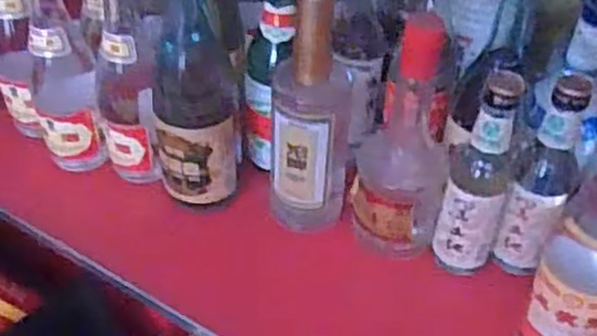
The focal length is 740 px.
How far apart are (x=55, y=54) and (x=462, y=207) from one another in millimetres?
417

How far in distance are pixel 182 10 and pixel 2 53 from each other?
0.26 m

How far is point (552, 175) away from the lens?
0.65 metres

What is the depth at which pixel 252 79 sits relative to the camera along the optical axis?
75.2 centimetres

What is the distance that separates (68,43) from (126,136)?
0.11m

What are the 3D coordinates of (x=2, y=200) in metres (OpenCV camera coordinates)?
(-0.354, 0.039, 0.872)

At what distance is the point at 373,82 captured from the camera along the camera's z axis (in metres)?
0.75

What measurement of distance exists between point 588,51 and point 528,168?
11.5cm

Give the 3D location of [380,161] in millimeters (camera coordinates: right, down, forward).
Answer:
(76, -5, 698)

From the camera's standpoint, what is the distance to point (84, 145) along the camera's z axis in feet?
2.57

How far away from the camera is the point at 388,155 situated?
0.69 meters

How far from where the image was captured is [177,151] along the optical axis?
2.351 feet

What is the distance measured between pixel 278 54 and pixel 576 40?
0.885 feet

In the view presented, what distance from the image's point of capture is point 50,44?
2.355 ft

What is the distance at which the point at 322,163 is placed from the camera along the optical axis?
68.9 cm

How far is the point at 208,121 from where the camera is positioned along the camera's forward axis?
0.70m

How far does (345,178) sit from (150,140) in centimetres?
20.1

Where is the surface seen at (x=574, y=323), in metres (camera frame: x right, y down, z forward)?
(0.220, 0.124, 0.592)
